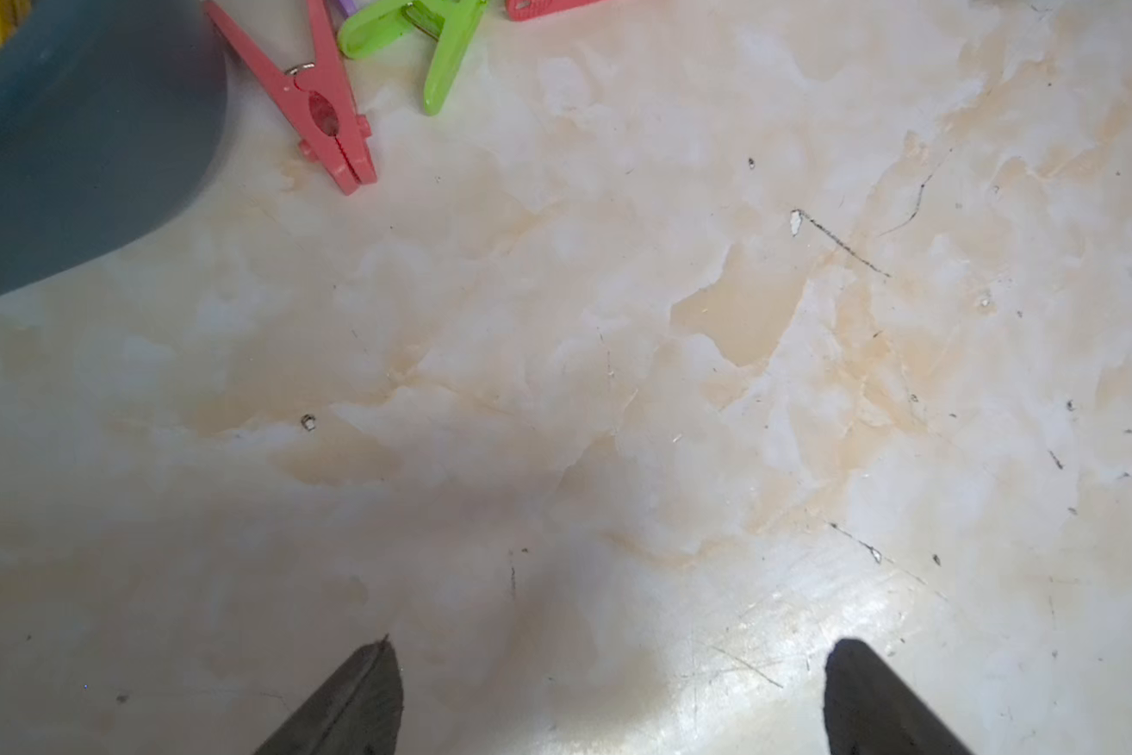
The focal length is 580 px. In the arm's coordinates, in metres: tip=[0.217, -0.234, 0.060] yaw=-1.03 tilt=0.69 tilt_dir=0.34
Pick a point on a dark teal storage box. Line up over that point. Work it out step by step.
Dark teal storage box: pixel (65, 146)
Where the gripper would land: (566, 616)
Offset right in the picture ≈ -0.091 m
Offset up in the picture ≈ 0.082 m
Picture right, in the arm's axes = (cos(yaw), sin(yaw)) = (cos(-1.03), sin(-1.03)) = (0.515, -0.857)
Picture up, in the arm's axes = (-sin(yaw), cos(yaw)) = (0.857, 0.515)
Move = offset right × picture right + offset up × picture up = -0.091 × (0.515, -0.857) + 0.082 × (0.857, 0.515) = (0.023, 0.120) m
Target = tip + move = (0.217, -0.234) + (0.023, 0.120) = (0.240, -0.114) m
Length of the move = √(0.023² + 0.120²) = 0.122 m
Lined up before the move (within 0.02 m)? 0.122 ≥ 0.02, so no
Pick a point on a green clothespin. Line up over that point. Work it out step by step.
Green clothespin: pixel (438, 3)
Where the gripper would land: (566, 616)
Offset right in the picture ≈ -0.037 m
Offset up in the picture ≈ 0.148 m
Picture right, in the arm's axes = (cos(yaw), sin(yaw)) = (cos(-1.03), sin(-1.03)) = (0.515, -0.857)
Picture up, in the arm's axes = (-sin(yaw), cos(yaw)) = (0.857, 0.515)
Move = offset right × picture right + offset up × picture up = -0.037 × (0.515, -0.857) + 0.148 × (0.857, 0.515) = (0.108, 0.108) m
Target = tip + move = (0.217, -0.234) + (0.108, 0.108) = (0.325, -0.126) m
Length of the move = √(0.108² + 0.108²) = 0.153 m
Lined up before the move (within 0.02 m)? 0.153 ≥ 0.02, so no
